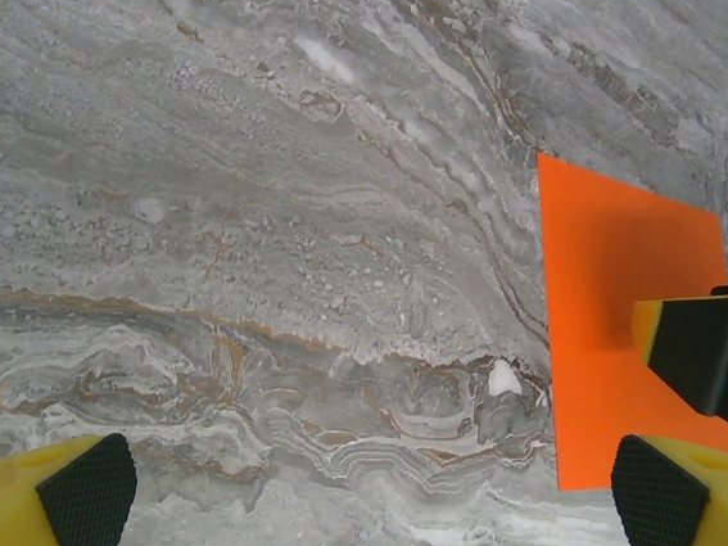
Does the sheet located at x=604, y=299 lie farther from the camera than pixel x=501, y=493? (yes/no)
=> yes
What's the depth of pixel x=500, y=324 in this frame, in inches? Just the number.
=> 10.2
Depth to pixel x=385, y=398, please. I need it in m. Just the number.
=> 0.219
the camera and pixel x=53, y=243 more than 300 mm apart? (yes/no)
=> no
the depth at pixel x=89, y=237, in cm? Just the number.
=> 17.8
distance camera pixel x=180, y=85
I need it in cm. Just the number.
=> 20.7
